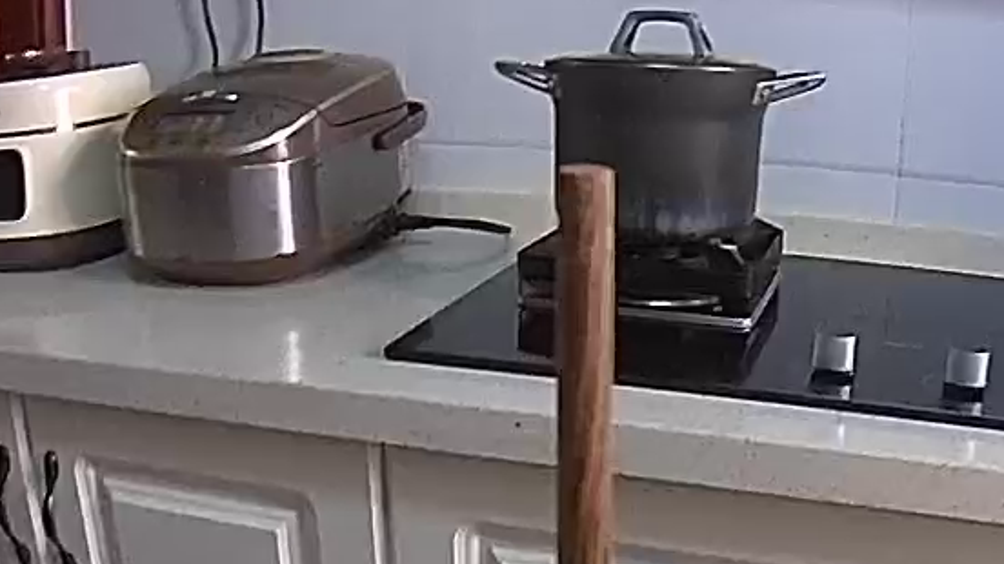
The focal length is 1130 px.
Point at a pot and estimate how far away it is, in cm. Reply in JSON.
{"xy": [675, 124], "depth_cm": 91.4}
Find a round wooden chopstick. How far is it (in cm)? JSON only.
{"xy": [584, 190], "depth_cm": 10.6}
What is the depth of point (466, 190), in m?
1.37
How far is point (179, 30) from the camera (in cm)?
140.4
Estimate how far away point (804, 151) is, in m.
1.24
